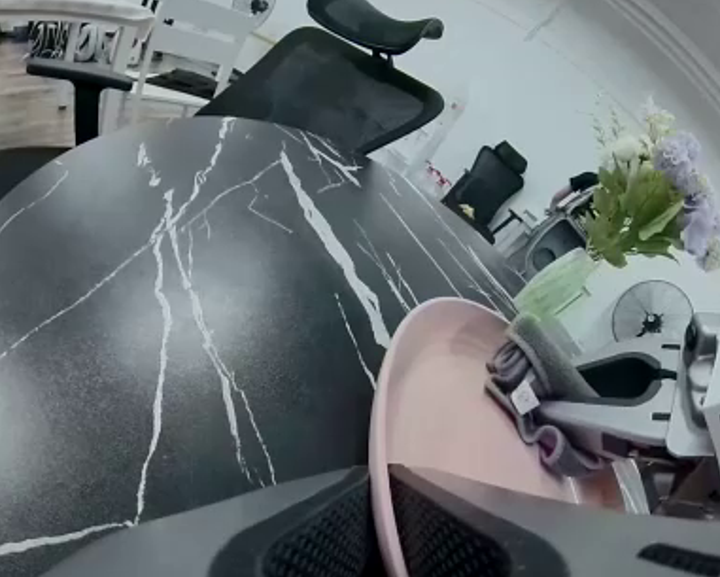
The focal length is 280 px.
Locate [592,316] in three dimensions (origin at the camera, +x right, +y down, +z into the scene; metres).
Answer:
(2.205, 0.214, 2.231)

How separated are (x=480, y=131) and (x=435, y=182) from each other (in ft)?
2.199

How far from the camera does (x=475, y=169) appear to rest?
2.336m

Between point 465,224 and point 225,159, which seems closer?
point 225,159

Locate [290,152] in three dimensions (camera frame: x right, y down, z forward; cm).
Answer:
(-8.0, -15.7, 31.4)

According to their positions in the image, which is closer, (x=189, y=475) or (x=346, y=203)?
(x=189, y=475)

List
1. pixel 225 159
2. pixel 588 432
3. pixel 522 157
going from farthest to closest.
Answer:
pixel 522 157, pixel 225 159, pixel 588 432

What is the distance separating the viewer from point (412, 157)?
266.1cm

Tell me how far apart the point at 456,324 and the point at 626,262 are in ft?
0.988

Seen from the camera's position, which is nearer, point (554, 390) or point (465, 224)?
point (554, 390)

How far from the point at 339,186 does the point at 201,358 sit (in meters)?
0.260

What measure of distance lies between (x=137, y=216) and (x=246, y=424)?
0.410ft

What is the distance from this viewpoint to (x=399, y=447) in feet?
0.404

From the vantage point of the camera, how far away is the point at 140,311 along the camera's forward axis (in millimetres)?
101

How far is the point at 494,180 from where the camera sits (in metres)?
2.315

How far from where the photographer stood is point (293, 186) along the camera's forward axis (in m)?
0.255

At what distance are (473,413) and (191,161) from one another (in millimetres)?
268

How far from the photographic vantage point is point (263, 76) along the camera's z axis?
0.650m

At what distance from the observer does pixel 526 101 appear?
217.5 centimetres

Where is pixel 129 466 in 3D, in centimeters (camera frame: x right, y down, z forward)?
(-7.2, 5.2, 6.4)

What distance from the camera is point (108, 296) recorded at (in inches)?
3.81

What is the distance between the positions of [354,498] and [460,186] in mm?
2631

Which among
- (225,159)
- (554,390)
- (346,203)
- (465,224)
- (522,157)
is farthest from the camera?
(522,157)
